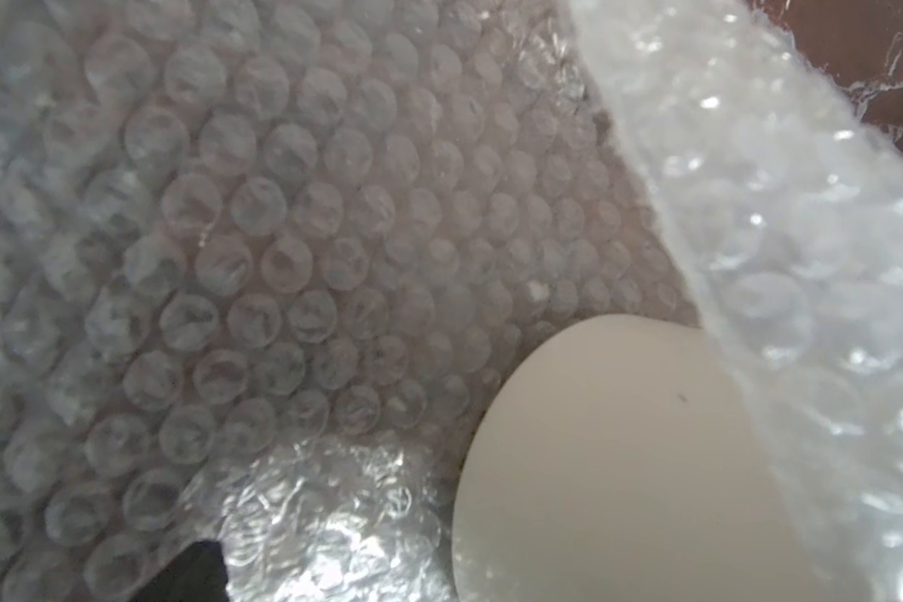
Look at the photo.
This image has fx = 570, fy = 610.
Tell me how to nudge the arm so it's aiming right at the bubble wrap located at <150, 187>. No need to be exact. Left: 5 centimeters, then up: 5 centimeters.
depth of the bubble wrap located at <150, 187>
No need to be exact. About 10 centimeters.
